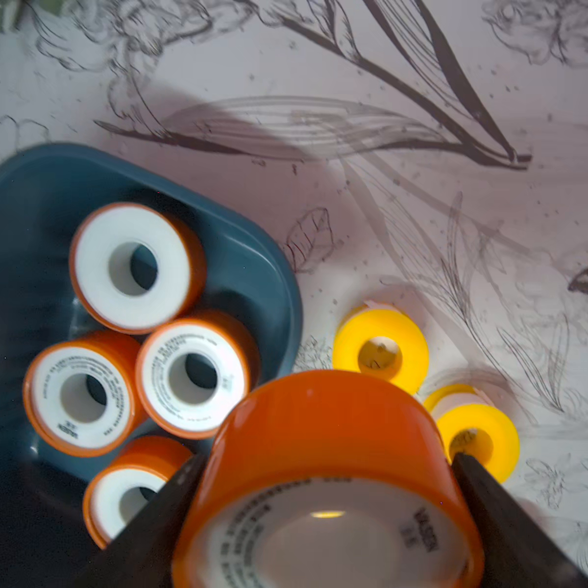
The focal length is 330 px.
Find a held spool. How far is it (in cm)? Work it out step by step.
Location: (325, 422)
Edges: (201, 478), (455, 478)
Apparent span = 455 - 201 = 254 px
True span ≈ 5.0 cm
Distance = focal length · true span / apparent span = 330 · 5.0 / 254 = 6.5 cm
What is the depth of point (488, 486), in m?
0.069
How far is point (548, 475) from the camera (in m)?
0.231
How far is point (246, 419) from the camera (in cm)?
7.0
